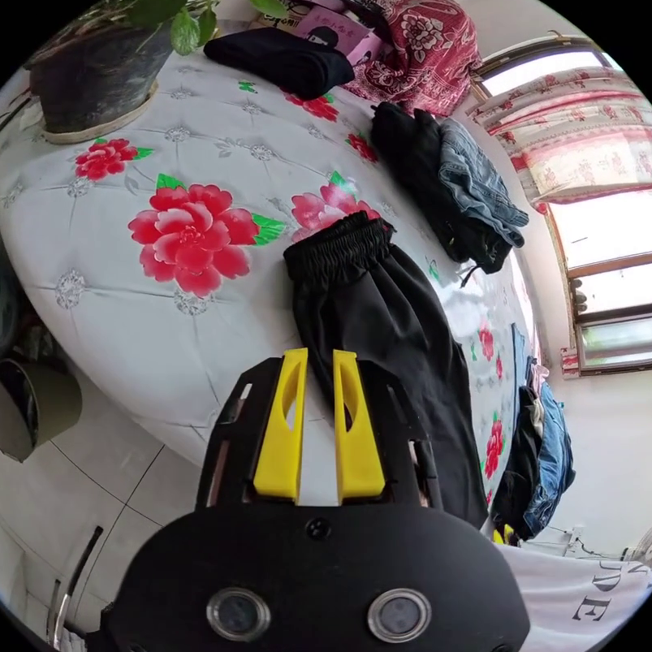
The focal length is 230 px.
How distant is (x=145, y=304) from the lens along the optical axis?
165 mm

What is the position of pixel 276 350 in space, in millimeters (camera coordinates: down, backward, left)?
(24, -230, 51)

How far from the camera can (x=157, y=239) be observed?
7.12 inches

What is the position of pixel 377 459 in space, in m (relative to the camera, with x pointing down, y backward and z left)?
(0.043, -0.065, -0.017)

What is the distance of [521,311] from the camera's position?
1169mm

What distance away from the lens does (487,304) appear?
682 mm

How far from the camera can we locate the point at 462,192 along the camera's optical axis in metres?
0.406

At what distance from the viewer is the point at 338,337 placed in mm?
236

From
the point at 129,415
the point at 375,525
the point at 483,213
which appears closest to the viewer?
the point at 375,525

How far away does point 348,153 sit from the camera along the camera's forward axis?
0.379m

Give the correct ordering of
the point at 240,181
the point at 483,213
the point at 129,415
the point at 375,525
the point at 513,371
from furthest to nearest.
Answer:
1. the point at 513,371
2. the point at 483,213
3. the point at 240,181
4. the point at 129,415
5. the point at 375,525

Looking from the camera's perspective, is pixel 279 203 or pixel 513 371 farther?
pixel 513 371

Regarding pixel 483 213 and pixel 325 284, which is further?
pixel 483 213

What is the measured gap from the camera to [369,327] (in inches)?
9.93

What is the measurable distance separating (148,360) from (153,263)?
0.090 meters

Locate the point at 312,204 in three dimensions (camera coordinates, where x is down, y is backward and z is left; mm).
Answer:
(-173, -301, 19)

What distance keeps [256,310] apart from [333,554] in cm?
21.8

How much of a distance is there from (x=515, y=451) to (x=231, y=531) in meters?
1.227

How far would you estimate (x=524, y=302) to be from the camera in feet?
4.253

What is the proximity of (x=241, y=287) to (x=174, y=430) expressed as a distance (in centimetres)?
15.3

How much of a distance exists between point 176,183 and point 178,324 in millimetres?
167

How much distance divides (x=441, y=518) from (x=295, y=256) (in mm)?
229

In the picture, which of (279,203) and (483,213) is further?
(483,213)
